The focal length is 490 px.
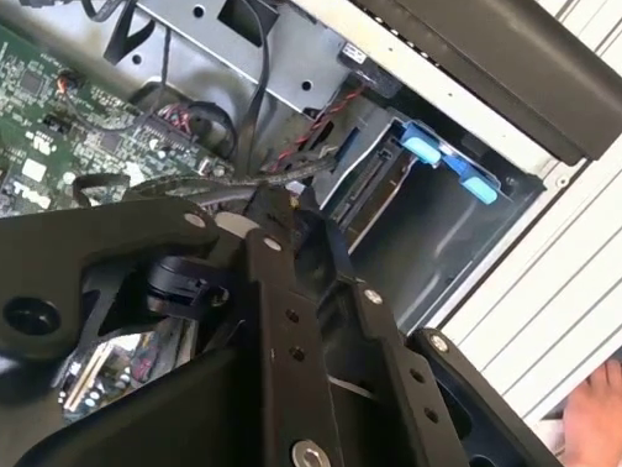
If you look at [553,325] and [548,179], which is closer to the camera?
[548,179]

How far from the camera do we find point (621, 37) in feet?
1.157

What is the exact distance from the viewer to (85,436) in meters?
0.058

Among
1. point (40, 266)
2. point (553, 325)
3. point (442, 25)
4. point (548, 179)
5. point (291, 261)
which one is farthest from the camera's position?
point (553, 325)

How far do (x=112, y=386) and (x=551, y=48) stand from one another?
1.245ft

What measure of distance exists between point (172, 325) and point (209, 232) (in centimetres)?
2.4

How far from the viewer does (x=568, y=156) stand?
0.196m

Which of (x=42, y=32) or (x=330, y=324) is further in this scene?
(x=42, y=32)

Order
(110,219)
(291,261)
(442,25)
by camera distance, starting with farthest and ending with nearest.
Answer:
(442,25) → (291,261) → (110,219)

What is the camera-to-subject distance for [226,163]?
1.093ft

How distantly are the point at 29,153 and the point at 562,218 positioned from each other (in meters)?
0.402

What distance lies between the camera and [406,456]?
0.251ft

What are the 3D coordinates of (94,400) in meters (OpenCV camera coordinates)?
(-0.181, 0.140, 0.392)

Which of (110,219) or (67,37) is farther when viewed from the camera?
(67,37)

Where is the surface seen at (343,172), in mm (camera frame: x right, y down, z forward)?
(14, -27, 217)

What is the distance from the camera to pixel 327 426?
71mm

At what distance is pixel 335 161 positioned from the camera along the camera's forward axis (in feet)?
0.760

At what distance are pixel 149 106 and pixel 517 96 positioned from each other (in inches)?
9.04

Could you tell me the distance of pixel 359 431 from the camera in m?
0.083

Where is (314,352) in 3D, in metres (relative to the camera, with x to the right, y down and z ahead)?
(0.000, 0.021, 0.085)

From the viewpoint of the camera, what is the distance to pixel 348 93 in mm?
251

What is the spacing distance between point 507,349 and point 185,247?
0.420 m
